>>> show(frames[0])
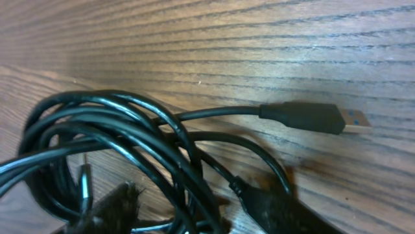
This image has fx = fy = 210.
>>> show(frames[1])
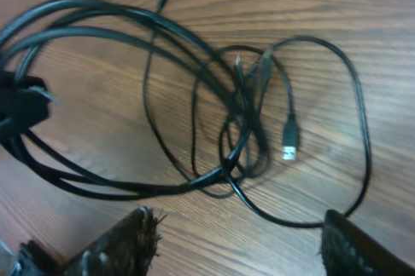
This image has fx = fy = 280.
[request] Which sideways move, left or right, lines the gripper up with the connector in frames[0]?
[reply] right
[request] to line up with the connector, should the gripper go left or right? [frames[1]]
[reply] right
